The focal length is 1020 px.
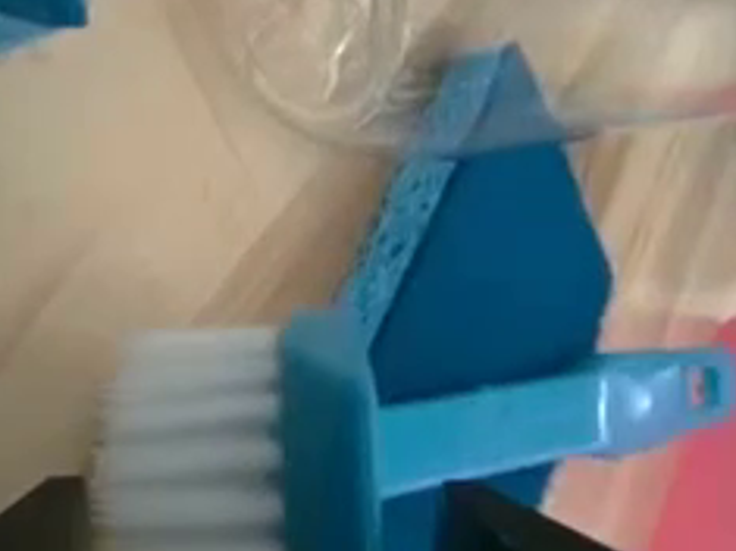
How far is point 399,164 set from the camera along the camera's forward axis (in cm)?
17.5

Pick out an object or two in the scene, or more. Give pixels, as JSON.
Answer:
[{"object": "blue brush", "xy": [402, 449]}]

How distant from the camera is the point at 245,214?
0.468 feet

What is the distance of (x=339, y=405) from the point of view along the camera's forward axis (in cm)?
10.5

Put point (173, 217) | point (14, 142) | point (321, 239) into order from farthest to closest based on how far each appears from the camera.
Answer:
1. point (321, 239)
2. point (173, 217)
3. point (14, 142)

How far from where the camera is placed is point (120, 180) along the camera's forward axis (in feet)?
0.394

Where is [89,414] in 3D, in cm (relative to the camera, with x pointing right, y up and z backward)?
(-3.2, -1.6, -11.4)

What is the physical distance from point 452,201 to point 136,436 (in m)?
0.080

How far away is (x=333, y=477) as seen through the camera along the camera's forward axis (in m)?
0.103

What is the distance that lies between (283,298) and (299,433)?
45mm

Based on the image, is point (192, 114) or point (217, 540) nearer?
point (217, 540)

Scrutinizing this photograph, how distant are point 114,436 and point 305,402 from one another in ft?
0.079

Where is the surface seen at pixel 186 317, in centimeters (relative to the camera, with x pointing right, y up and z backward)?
(-2.4, -0.5, -13.0)

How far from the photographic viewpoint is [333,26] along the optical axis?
0.155 metres

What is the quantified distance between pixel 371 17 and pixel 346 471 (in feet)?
0.278

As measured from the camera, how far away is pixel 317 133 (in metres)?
0.155

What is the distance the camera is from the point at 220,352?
115 millimetres
